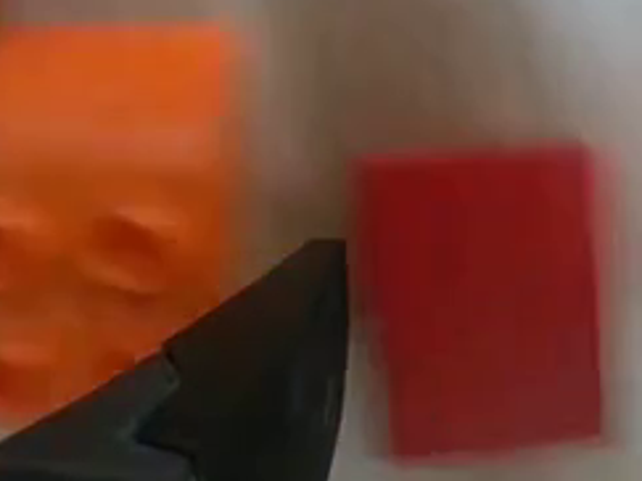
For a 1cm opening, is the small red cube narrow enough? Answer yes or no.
No
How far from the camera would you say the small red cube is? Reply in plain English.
From the lens, the small red cube is about 10.6cm away.
